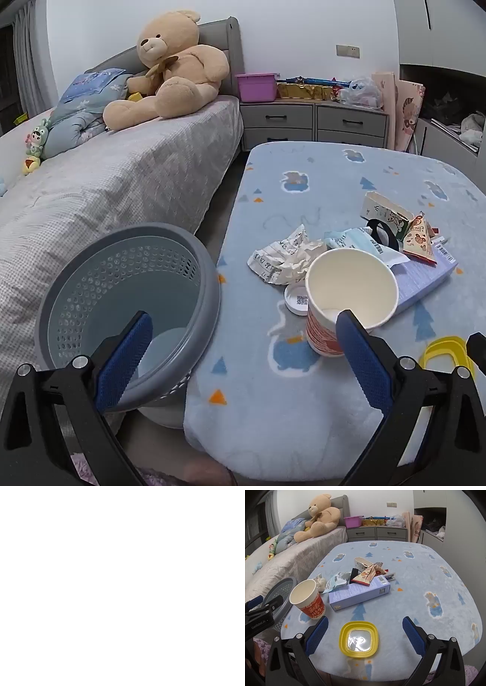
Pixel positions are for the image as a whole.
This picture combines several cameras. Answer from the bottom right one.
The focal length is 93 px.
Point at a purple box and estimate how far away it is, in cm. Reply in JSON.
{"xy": [359, 592], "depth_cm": 20.8}
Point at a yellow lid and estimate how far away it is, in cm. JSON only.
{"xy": [358, 639], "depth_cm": 16.4}
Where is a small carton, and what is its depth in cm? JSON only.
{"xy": [361, 563], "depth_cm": 29.0}
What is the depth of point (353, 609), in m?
0.21
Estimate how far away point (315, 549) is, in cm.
67.6
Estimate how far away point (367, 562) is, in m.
0.29
